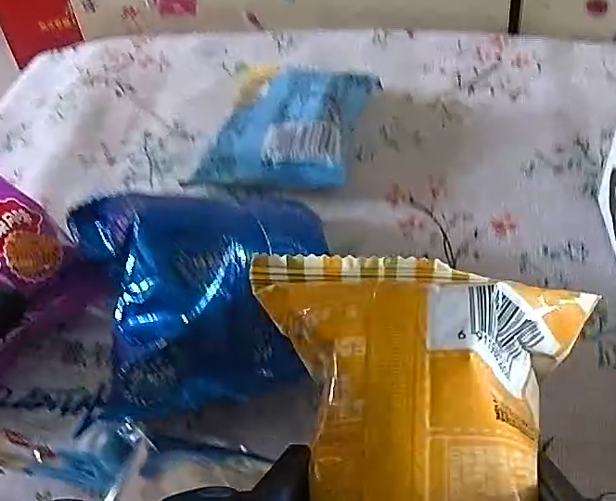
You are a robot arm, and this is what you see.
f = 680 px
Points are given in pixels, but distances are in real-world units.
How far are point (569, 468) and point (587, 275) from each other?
7.7 centimeters
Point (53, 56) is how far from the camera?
39.7 centimeters
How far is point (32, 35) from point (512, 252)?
57.9 centimeters
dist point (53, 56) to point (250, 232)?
26.9 centimeters
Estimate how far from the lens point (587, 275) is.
23.6 centimeters
